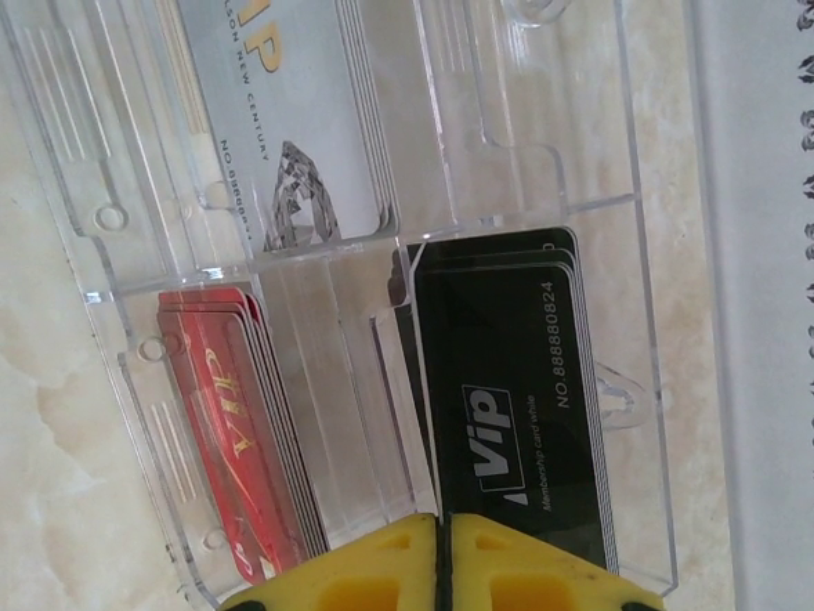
I'm trying to figure out which is farther from the gripper's fingertips, the red cards at pixel column 228, row 415 or the whitish-grey card at pixel column 277, row 125. Which is it?
(a) the whitish-grey card
(b) the red cards
=> a
As pictured, are the gripper fingers to the right or the left of the black cards at pixel column 512, row 387?
(a) right
(b) left
=> b
With respect to the black cards at pixel column 512, row 387, does the whitish-grey card at pixel column 277, row 125 appear down or up in the frame?
(a) down
(b) up
=> b
Moving the gripper 70mm ahead, are its fingertips left short of the black cards at pixel column 512, row 387?
(a) Yes
(b) No
=> b
